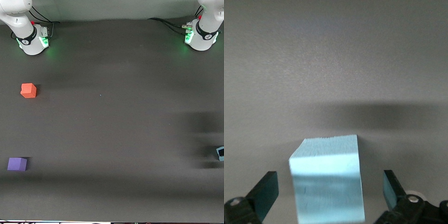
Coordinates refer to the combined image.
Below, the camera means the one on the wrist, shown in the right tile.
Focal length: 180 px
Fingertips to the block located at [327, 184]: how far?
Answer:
I'd put it at 19 mm.
